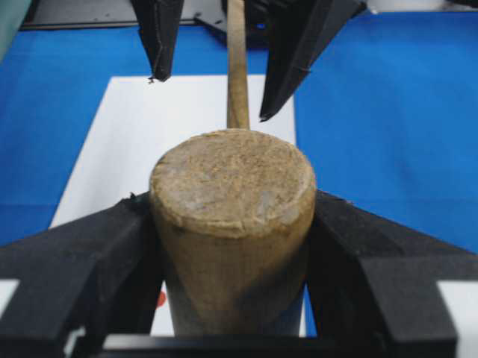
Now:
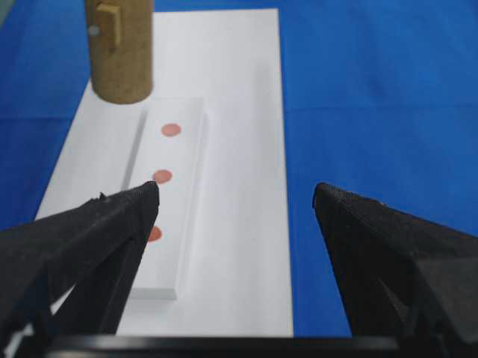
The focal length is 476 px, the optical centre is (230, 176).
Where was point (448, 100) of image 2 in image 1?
out of view
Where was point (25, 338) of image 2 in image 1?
on the gripper
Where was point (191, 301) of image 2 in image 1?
out of view
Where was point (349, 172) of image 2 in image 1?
hidden
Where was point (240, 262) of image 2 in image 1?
out of view
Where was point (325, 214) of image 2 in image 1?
on the gripper
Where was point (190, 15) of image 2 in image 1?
[195, 78]
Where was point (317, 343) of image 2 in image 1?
on the gripper
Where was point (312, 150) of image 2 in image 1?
hidden
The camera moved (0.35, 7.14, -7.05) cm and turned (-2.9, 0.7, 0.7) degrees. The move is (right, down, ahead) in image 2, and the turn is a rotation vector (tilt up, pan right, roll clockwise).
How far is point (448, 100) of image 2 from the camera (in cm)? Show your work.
Match in image 1: out of view, so can't triangulate
Depth ≈ 52.1 cm
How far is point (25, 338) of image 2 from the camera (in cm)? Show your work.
Match in image 1: it moves with the camera, so can't triangulate
Depth ≈ 8.6 cm
